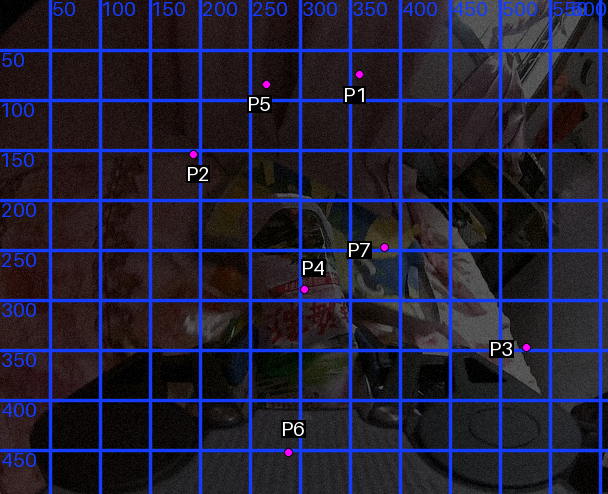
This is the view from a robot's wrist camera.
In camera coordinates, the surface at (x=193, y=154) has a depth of 41 cm.
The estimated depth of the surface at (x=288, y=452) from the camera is 5 cm.
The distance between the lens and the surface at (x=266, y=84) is 45 cm.
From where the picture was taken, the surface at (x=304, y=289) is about 14 cm away.
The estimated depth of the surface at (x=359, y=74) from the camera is 50 cm.
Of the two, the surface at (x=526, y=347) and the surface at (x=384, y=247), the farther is the surface at (x=526, y=347).
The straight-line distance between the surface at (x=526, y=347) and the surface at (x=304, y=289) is 186 cm.
